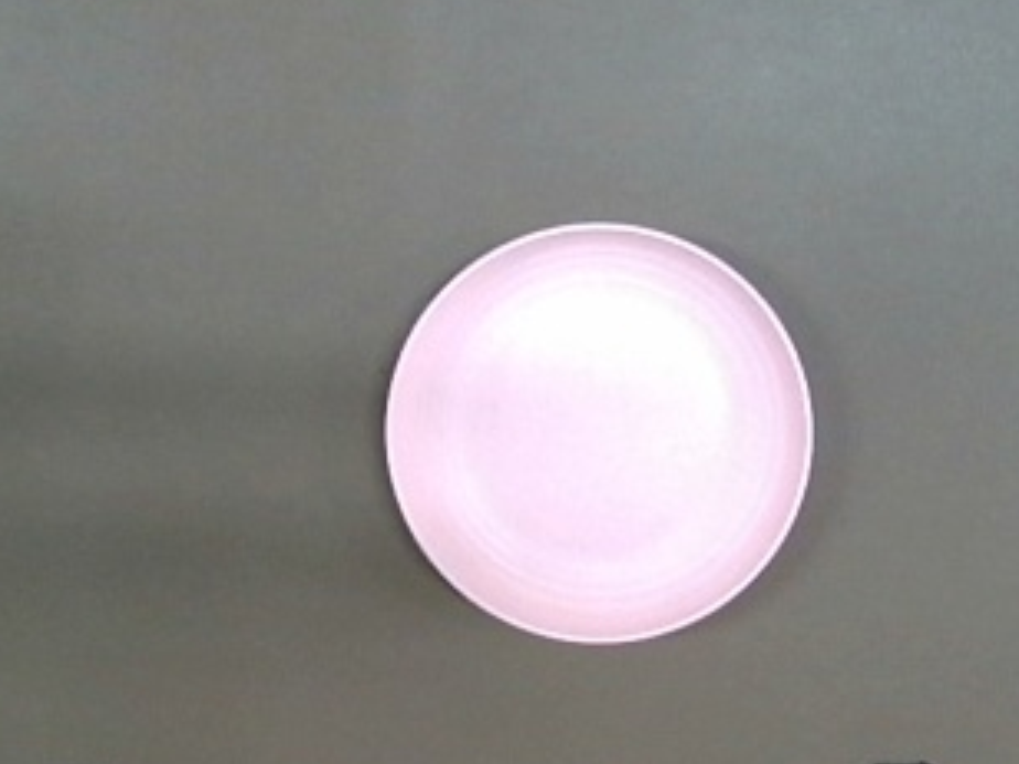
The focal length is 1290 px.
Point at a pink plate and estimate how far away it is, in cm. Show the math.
Position in the image: (597, 391)
Endpoints: (388, 433), (812, 433)
Apparent size = 812 - 388 = 424 px
Actual size ≈ 19.6 cm
Depth = focal length · actual size / apparent size = 1290 · 19.6 / 424 = 59.6 cm
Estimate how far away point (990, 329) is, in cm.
59.9
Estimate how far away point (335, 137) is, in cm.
60.2
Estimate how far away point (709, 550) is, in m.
0.60
